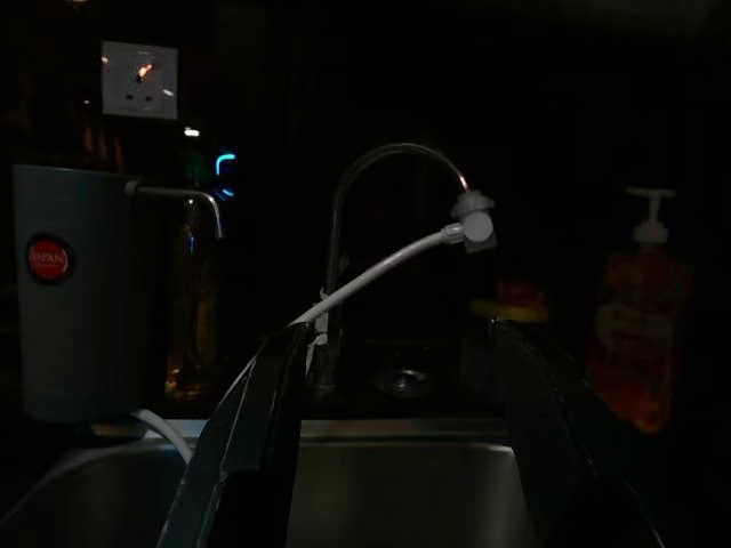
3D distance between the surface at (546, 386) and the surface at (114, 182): 44 cm
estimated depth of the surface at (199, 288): 50 cm
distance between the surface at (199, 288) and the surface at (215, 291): 2 cm
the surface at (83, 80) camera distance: 54 cm
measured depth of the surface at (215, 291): 52 cm
